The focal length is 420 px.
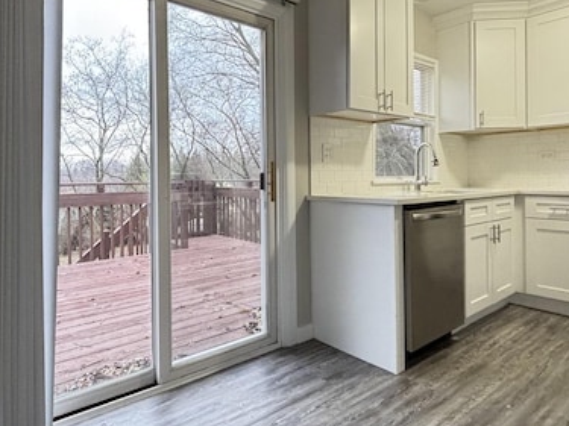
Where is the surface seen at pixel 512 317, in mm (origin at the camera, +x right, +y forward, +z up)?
(1722, 3381, -779)

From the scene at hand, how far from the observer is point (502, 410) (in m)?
2.07

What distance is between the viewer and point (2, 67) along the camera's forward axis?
147 cm

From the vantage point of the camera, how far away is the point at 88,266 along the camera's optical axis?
1.99 meters

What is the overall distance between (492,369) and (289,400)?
46.9 inches

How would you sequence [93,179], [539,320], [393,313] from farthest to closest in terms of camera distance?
[539,320] > [393,313] > [93,179]

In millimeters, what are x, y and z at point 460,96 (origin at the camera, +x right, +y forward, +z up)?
(1552, 3749, 1054)

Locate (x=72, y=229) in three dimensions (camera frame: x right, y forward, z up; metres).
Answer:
(-1.00, 1.92, -0.07)

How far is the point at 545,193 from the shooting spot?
339 centimetres

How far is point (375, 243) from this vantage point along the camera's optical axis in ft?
8.05

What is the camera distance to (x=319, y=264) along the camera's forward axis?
282 cm

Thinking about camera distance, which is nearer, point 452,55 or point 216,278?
point 216,278

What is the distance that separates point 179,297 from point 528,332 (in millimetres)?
2393

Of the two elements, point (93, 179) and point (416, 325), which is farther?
point (416, 325)

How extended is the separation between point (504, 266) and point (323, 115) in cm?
186

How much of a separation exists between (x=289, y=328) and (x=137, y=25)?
6.55 feet

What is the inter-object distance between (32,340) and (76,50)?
127 centimetres

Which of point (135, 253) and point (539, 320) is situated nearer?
point (135, 253)

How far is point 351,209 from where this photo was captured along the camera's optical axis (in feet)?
8.46

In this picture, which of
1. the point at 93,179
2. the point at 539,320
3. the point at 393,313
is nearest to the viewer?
the point at 93,179

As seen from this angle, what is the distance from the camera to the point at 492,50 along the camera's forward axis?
3637 millimetres

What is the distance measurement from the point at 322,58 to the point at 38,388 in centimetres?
230

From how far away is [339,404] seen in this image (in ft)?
6.88
